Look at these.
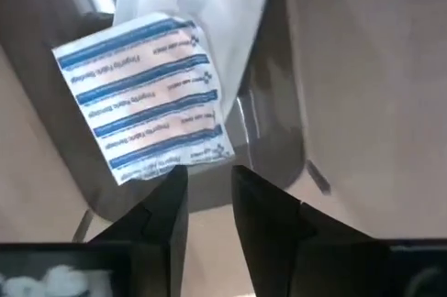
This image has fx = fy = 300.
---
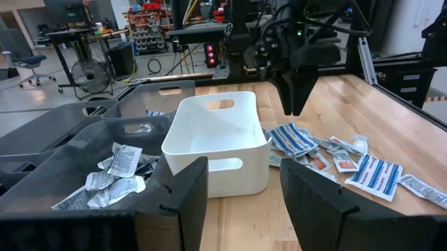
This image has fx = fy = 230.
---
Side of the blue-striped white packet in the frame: right.
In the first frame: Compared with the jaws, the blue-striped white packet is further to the left in the image.
